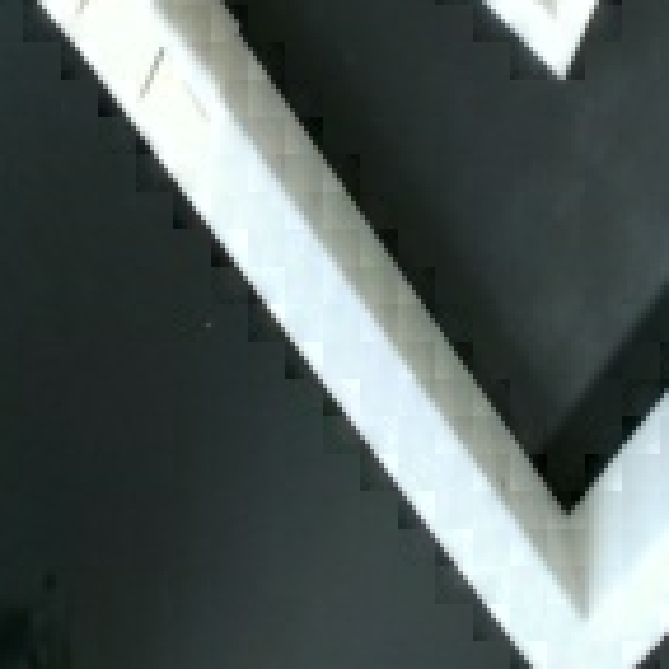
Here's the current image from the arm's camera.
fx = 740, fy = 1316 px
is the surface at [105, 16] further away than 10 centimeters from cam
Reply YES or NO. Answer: YES.
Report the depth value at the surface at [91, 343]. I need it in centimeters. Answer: 25.7
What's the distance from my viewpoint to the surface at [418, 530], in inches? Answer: 10.7
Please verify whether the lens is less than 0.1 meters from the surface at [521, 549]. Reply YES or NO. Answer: NO.
